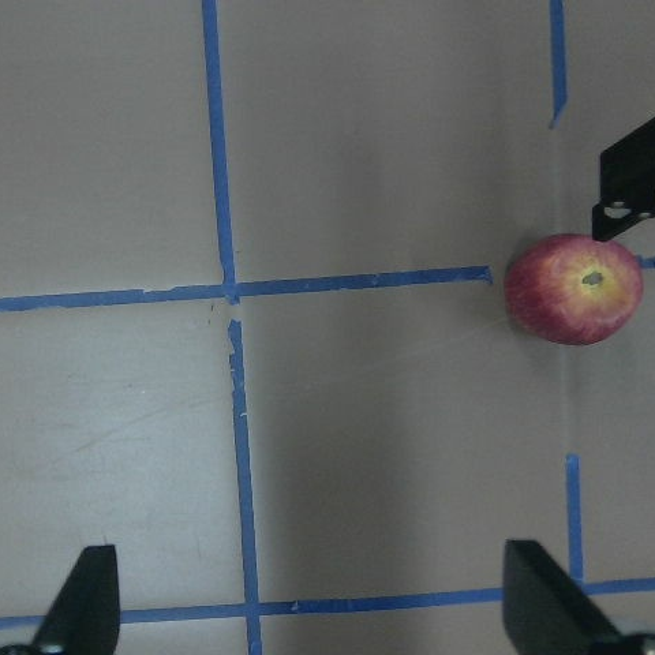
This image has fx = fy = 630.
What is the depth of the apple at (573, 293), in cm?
39.9
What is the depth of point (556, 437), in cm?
45.9
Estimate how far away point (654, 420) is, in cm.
45.8
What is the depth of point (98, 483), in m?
0.46
